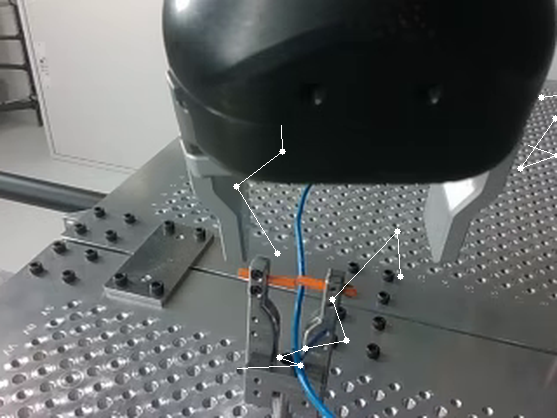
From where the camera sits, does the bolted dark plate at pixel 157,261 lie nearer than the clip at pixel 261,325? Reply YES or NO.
NO.
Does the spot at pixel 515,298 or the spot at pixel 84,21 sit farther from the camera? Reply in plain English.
That's the spot at pixel 84,21.
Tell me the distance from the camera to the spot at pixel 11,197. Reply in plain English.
Somewhere near 60.4 cm.
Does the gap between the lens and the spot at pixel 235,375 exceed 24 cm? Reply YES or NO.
YES.
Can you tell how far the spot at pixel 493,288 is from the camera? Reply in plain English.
Approximately 43.8 cm.
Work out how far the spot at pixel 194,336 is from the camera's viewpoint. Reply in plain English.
Roughly 37.7 cm.
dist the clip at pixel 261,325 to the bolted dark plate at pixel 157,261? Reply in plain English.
I'd say 26.4 cm.
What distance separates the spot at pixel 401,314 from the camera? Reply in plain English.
The camera is 40.5 cm from the spot at pixel 401,314.
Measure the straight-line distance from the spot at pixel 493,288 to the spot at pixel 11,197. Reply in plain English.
Estimated: 51.1 cm.
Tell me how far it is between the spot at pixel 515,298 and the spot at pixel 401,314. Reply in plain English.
~10.3 cm
